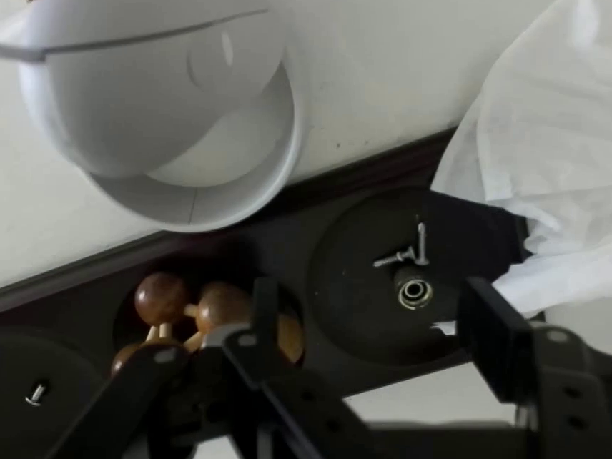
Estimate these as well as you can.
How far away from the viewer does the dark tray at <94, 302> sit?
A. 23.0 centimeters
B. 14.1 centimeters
A
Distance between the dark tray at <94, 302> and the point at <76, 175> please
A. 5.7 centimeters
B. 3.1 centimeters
A
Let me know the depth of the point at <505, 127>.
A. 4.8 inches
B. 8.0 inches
B
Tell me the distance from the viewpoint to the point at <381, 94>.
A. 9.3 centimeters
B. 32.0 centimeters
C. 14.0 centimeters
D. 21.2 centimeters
D
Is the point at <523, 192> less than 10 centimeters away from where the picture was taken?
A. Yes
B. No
B
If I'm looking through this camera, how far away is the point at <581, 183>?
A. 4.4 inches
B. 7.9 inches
B
